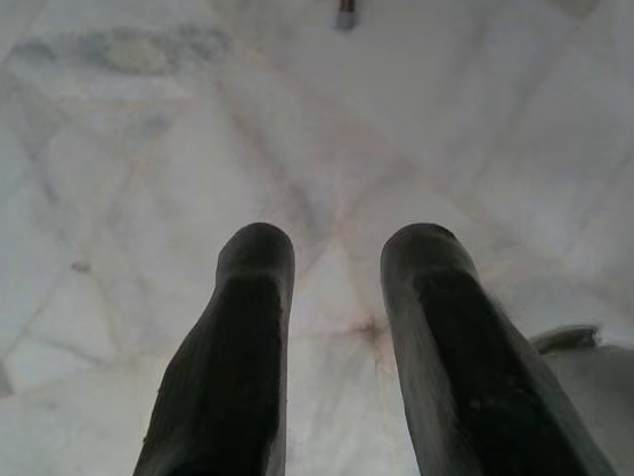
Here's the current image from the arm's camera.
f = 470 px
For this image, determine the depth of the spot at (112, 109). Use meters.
Approximately 0.744 meters.
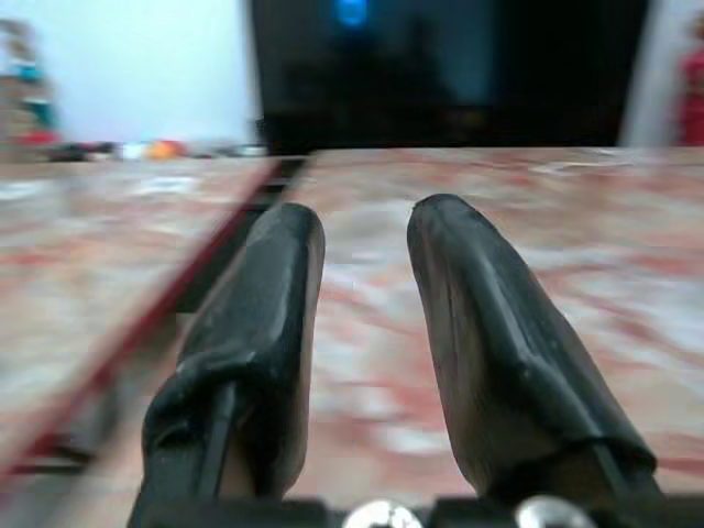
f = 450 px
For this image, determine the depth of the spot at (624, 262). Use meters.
Approximately 0.437 meters.
